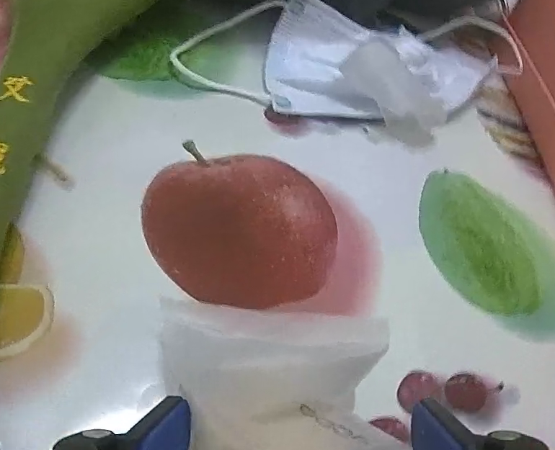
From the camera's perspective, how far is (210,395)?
0.148m

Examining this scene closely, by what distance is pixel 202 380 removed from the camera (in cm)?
15.0

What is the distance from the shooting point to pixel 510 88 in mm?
371

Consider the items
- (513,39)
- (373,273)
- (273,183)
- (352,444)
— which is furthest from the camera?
(513,39)

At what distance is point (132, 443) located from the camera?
10.5 cm

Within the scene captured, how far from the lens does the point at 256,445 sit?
142 millimetres

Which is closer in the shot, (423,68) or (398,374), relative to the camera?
(398,374)

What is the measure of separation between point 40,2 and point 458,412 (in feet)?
0.898

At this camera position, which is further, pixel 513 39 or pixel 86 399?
pixel 513 39

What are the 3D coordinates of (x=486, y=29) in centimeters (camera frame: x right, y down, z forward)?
(17.5, -17.2, 41.7)

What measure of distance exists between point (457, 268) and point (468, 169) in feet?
0.261

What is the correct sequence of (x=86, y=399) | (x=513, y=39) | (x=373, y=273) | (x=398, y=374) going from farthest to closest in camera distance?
1. (x=513, y=39)
2. (x=373, y=273)
3. (x=398, y=374)
4. (x=86, y=399)

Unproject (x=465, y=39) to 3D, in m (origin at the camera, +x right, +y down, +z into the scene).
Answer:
(0.152, -0.156, 0.408)

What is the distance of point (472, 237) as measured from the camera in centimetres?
25.9

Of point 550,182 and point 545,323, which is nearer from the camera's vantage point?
point 545,323

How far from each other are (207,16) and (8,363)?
24.7 centimetres

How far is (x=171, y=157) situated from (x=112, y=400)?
0.119 m

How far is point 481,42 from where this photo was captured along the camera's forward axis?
0.415 m

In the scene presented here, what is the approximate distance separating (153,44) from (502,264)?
22.8cm

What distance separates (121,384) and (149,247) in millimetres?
60

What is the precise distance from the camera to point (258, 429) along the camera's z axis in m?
0.144

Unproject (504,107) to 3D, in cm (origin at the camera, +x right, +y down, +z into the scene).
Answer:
(15.8, -8.6, 35.2)

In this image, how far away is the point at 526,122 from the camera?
1.130ft
